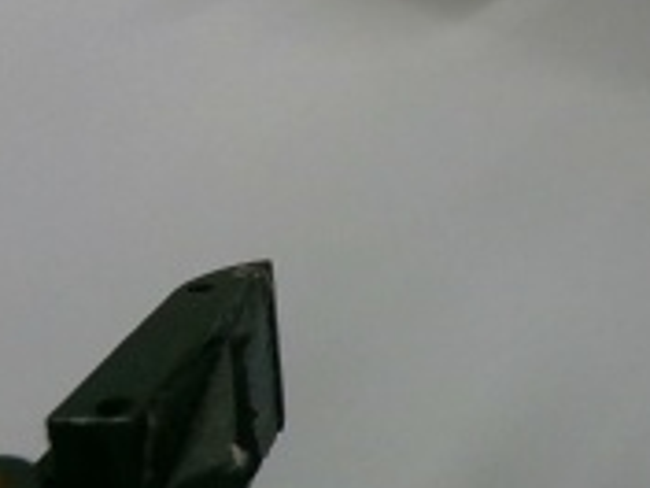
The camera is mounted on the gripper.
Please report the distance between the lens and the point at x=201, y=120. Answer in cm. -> approximately 29.2 cm
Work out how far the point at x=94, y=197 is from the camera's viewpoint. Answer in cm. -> approximately 26.9 cm
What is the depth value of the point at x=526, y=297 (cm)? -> approximately 22.3 cm
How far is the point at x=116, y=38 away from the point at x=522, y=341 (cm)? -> approximately 20.6 cm
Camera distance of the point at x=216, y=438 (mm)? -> approximately 85 mm
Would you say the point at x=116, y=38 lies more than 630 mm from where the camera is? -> no
